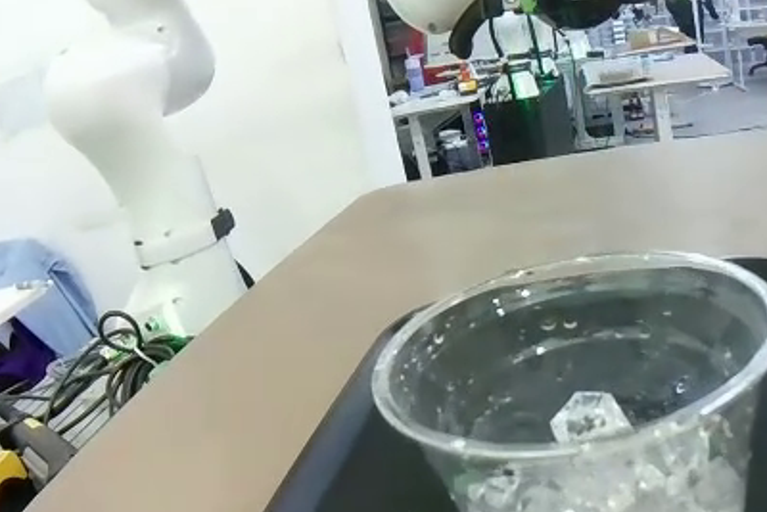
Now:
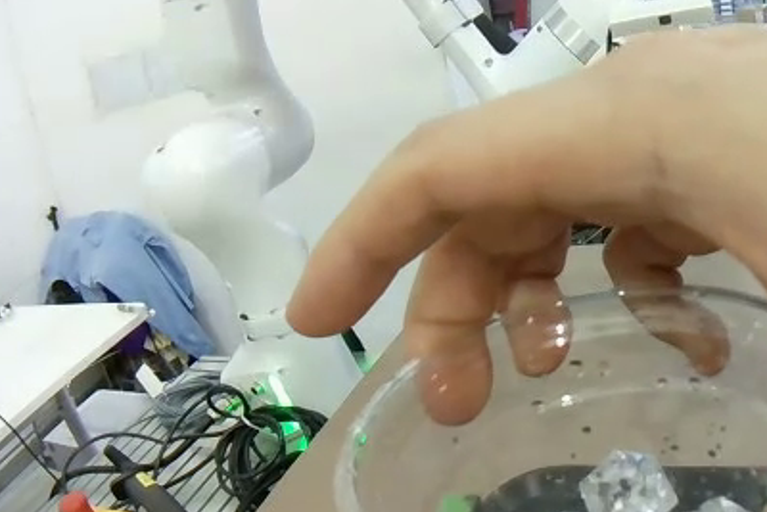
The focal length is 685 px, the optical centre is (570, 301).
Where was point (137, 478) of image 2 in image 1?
[25, 422]
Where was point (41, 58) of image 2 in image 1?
out of view
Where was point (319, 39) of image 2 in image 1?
[220, 42]
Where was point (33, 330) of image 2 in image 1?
out of view
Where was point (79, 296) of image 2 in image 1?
out of view
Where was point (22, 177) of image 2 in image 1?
out of view
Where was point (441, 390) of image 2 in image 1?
moved
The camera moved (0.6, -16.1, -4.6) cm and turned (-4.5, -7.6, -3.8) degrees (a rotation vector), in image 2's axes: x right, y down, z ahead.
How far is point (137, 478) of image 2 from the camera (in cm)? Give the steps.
Same point in image 1: (25, 422)
Lens distortion: too large to triangulate
Estimated depth ≈ 67.2 cm
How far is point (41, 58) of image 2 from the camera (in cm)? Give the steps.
Same point in image 1: out of view, so can't triangulate
Estimated depth ≈ 193.2 cm
